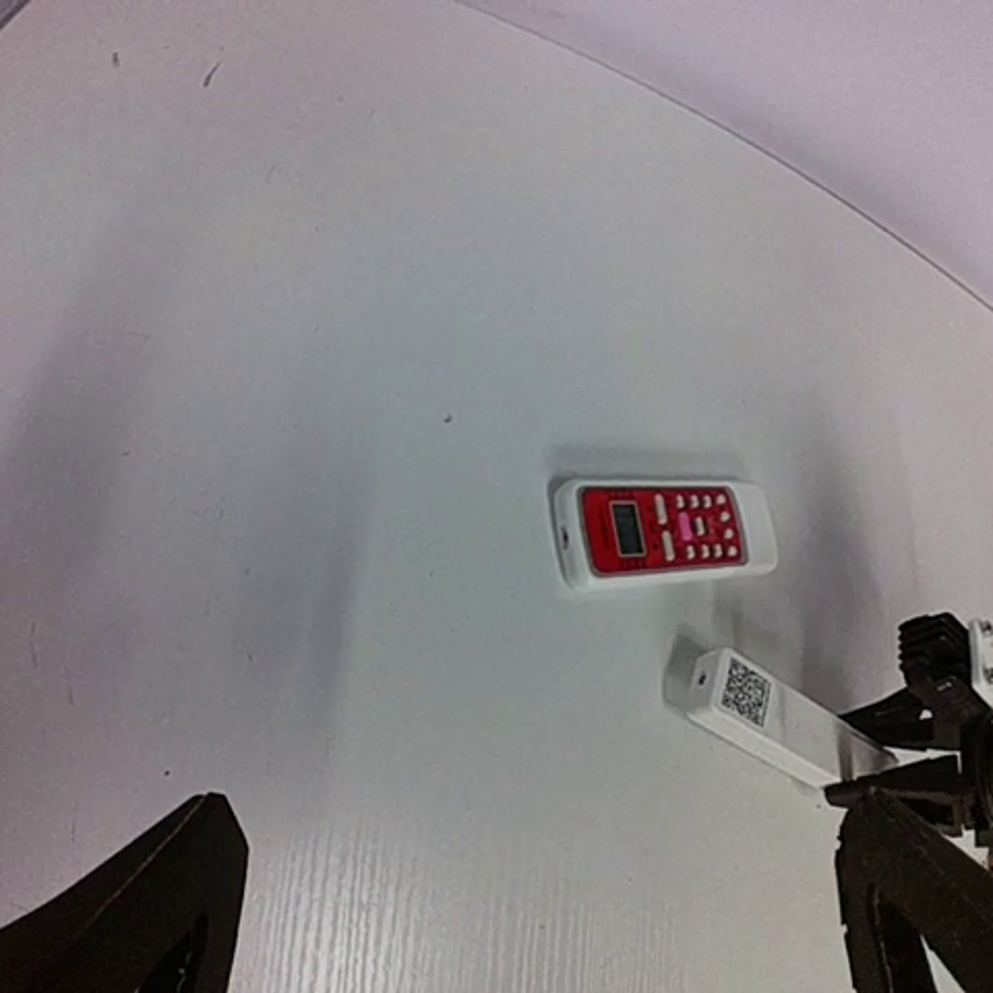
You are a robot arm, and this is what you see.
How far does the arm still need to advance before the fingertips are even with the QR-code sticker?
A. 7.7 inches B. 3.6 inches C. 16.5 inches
A
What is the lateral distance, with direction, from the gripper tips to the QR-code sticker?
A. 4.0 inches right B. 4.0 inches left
A
